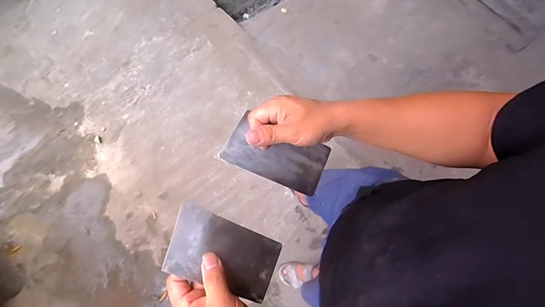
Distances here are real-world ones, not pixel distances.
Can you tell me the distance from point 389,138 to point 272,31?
152.8 cm

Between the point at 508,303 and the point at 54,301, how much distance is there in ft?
5.990

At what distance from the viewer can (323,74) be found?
1570mm

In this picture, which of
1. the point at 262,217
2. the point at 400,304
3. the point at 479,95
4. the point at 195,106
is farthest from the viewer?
the point at 195,106

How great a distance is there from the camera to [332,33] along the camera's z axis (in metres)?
1.730

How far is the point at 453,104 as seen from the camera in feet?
1.171

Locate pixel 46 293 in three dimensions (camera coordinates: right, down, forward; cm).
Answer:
(-108.6, 67.5, 140.1)

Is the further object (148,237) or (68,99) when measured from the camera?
(68,99)

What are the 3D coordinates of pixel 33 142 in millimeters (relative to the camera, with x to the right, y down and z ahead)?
(-1307, -60, 1591)

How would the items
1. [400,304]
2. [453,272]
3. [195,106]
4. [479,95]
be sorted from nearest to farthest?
[453,272] → [400,304] → [479,95] → [195,106]

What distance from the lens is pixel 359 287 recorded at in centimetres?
32.3

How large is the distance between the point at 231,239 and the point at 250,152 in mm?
110

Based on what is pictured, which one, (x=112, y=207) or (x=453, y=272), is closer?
(x=453, y=272)

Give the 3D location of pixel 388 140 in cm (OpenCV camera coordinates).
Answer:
(15.4, -1.7, 38.5)

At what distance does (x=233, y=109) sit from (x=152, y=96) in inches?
18.78

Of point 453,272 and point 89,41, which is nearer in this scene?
point 453,272

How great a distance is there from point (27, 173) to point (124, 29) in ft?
3.138

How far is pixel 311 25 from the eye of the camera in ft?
5.776

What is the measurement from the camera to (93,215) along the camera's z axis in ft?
4.884

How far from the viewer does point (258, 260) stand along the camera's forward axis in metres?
0.357

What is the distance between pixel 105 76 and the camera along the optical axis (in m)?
1.686

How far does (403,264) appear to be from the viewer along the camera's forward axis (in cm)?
28.2

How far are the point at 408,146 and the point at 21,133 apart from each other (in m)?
2.017
